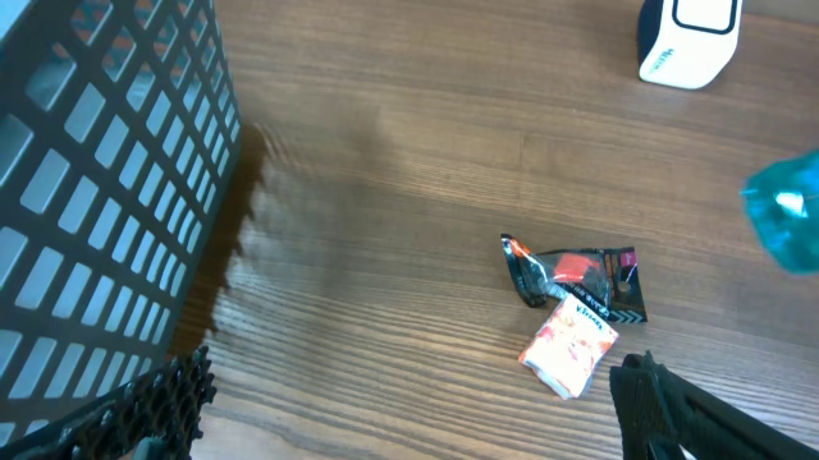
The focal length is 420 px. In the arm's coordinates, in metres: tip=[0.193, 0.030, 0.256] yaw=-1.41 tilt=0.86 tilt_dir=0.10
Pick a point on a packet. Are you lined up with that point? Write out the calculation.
Packet: pixel (576, 337)
Spot straight below the gripper: (386, 399)
Error right in the picture ≈ 0.158 m
Error up in the picture ≈ 0.048 m
Picture right, in the arm's axes = (cos(yaw), sin(yaw)) = (cos(-1.41), sin(-1.41)) = (0.160, -0.987)
Picture up, in the arm's axes = (-sin(yaw), cos(yaw)) = (0.987, 0.160)
Move = error right × picture right + error up × picture up = 0.158 × (0.160, -0.987) + 0.048 × (0.987, 0.160) = (0.073, -0.148) m
Target = tip + move = (0.193, 0.030) + (0.073, -0.148) = (0.266, -0.118) m
Distance to move = √(0.073² + (-0.148)²) = 0.165 m
Lined up (within 0.02 m)? 0.165 ≥ 0.02, so no
